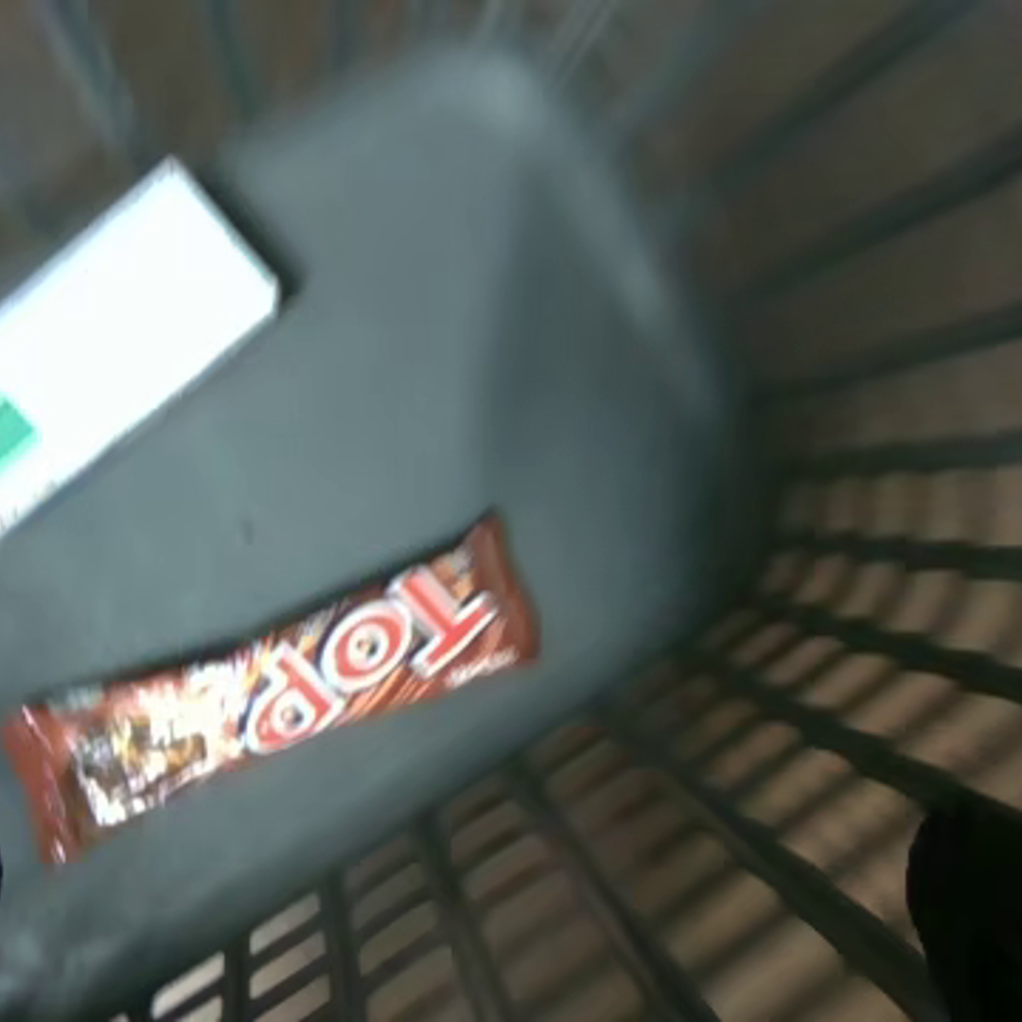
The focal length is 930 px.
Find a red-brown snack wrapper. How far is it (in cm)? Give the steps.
Position in the image: (126, 739)
Edges: (26, 792), (519, 590)
Apparent size = √((519 − 26)² + (792 − 590)²) = 533 px
Actual size ≈ 17.9 cm
Distance from the camera = focal length × actual size ÷ apparent size = 930 × 17.9 ÷ 533 = 31.2 cm
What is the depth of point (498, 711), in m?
0.327
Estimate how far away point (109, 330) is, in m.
0.292
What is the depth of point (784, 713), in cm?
26.2
